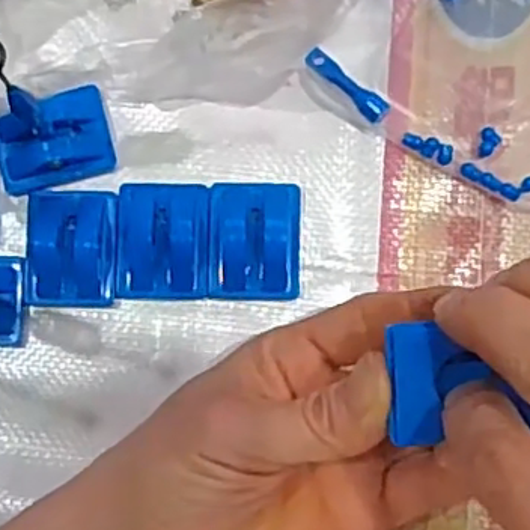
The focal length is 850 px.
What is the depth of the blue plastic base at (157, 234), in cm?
32.1
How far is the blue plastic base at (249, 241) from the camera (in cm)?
32.2
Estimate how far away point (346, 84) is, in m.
0.322
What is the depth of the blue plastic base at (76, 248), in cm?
32.2
